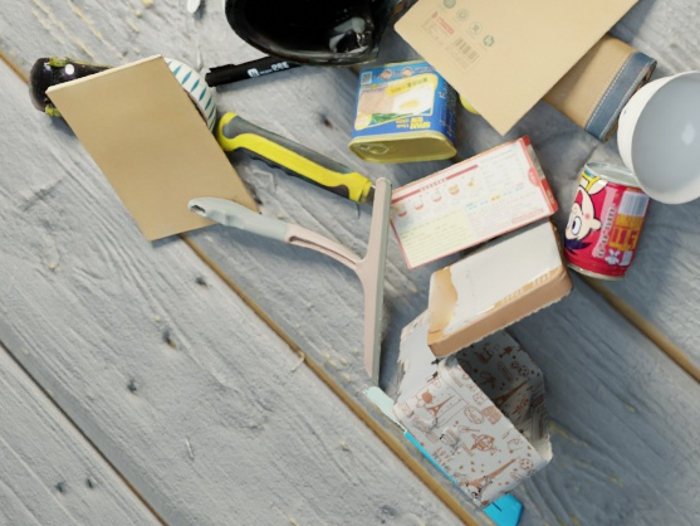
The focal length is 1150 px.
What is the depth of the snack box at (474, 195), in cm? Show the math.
Edges: (394, 233), (544, 173)
Physical span ≈ 15.3 cm
Span in pixels = √((544 − 394)² + (233 − 173)²) = 162 px
Distance = focal length × physical span / span in pixels = 1150 × 15.3 / 162 = 108.6 cm
